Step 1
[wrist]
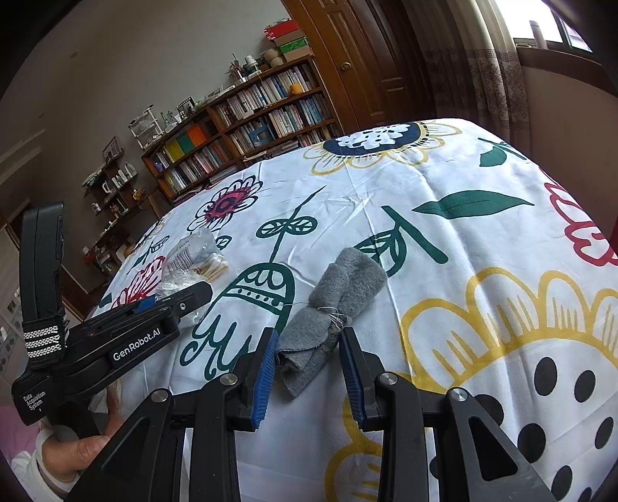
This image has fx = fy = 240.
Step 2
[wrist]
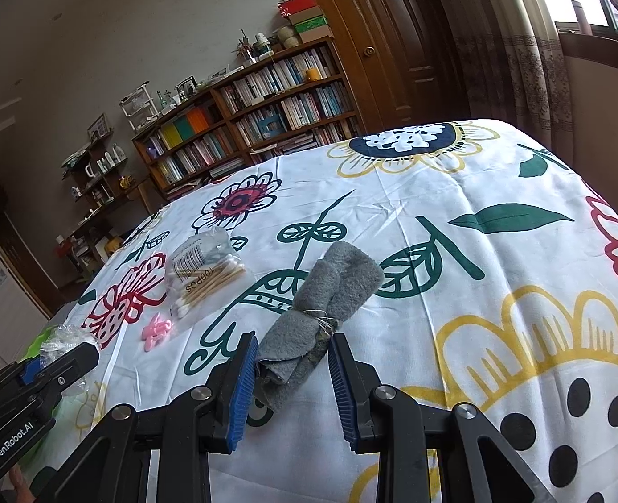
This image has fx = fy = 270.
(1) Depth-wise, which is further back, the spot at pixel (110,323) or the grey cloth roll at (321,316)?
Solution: The spot at pixel (110,323)
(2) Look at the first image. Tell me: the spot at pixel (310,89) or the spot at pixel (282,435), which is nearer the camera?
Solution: The spot at pixel (282,435)
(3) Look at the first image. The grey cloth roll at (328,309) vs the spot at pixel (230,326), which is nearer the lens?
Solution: The grey cloth roll at (328,309)
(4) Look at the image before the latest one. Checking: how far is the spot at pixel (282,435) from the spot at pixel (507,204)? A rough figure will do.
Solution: Around 23 cm
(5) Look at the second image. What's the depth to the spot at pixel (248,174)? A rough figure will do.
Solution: Around 45 cm
